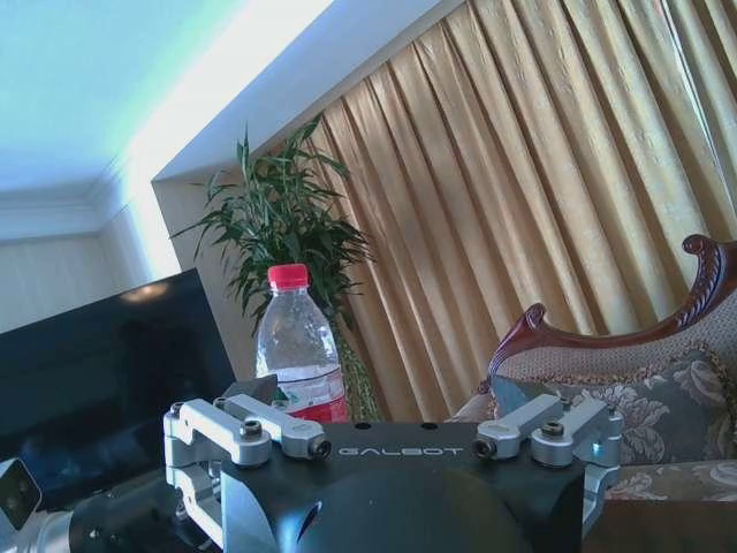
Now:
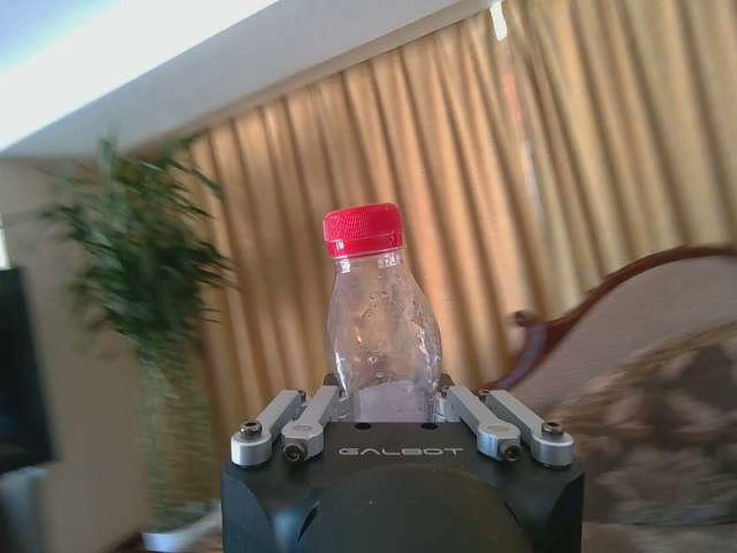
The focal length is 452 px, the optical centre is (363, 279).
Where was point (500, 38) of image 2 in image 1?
out of view
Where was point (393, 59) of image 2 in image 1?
out of view
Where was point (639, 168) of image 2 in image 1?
out of view
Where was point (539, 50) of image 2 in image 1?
out of view
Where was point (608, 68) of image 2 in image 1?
out of view
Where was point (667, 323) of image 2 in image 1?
out of view
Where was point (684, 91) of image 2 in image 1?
out of view
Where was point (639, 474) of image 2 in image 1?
out of view
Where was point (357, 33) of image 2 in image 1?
out of view
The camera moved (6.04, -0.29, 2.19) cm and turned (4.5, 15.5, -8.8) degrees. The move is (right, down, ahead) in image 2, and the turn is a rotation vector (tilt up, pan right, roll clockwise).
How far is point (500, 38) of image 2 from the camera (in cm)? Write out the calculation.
Match in image 1: out of view, so can't triangulate
Depth by eye ≈ 186.2 cm
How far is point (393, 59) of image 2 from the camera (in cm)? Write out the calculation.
Match in image 1: out of view, so can't triangulate
Depth by eye ≈ 204.1 cm
